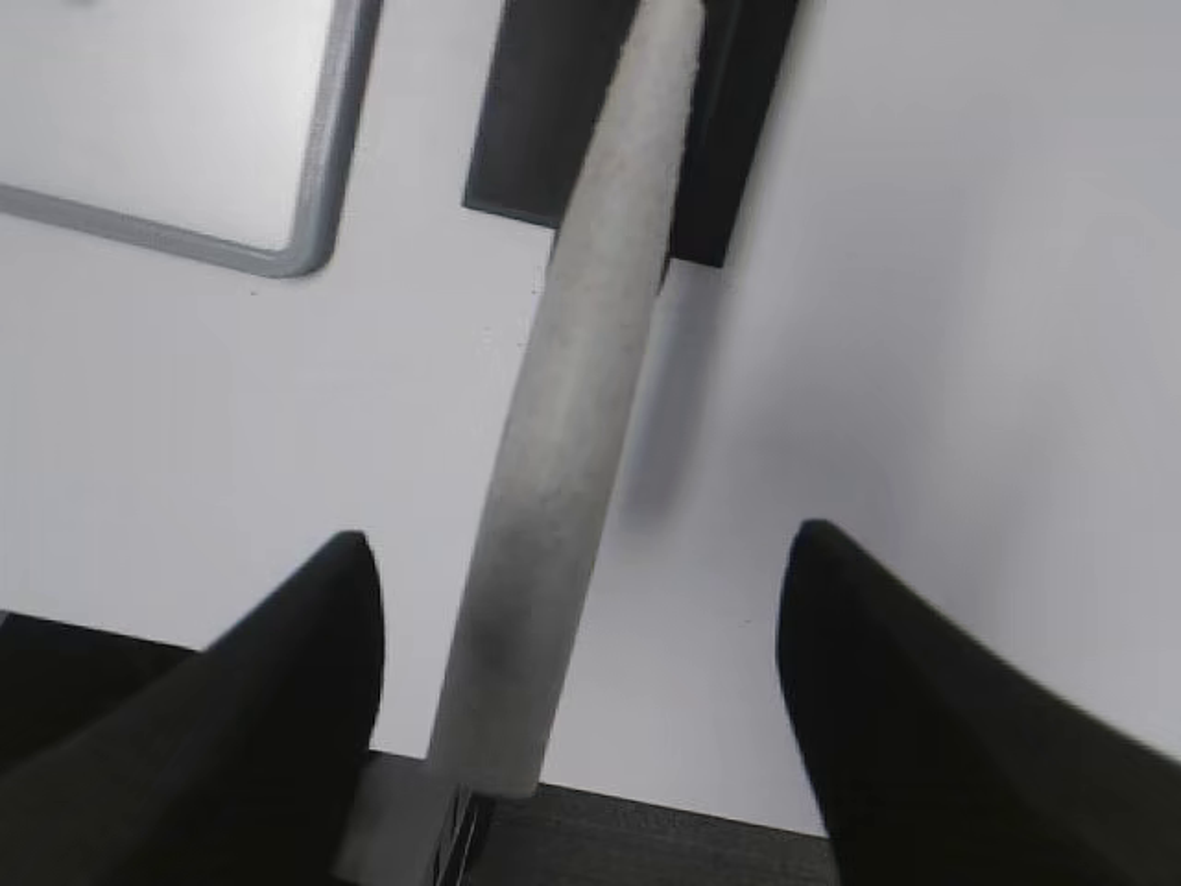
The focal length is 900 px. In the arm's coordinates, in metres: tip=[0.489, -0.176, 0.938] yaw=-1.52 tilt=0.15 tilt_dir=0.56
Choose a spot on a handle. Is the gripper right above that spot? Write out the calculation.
Handle: pixel (582, 360)
Spot straight below the gripper: (588, 568)
Error right in the image ~ -0.002 m
Error up in the image ~ 0.029 m
Image right, in the arm's axes = (cos(yaw), sin(yaw)) = (cos(-1.52), sin(-1.52)) = (0.051, -0.999)
Image up, in the arm's axes = (-sin(yaw), cos(yaw)) = (0.999, 0.051)
Move = error right * image right + error up * image up = -0.002 * (0.051, -0.999) + 0.029 * (0.999, 0.051) = (0.029, 0.003) m
New position = tip + move = (0.489, -0.176) + (0.029, 0.003) = (0.518, -0.173) m
Length of the move = sqrt(0.029**2 + 0.003**2) = 0.029 m
Lined up (within 0.02 m)? 0.029 >= 0.02, so no
